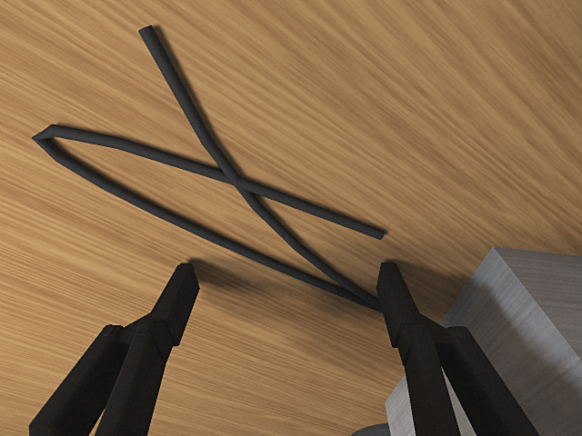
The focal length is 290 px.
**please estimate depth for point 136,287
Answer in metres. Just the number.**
0.174

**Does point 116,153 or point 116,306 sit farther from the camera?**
point 116,306

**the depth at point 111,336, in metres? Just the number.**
0.118

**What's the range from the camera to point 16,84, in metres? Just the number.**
0.108

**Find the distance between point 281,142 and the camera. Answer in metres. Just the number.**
0.117

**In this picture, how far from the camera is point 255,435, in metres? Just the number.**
0.308

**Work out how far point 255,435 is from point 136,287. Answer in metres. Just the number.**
0.238

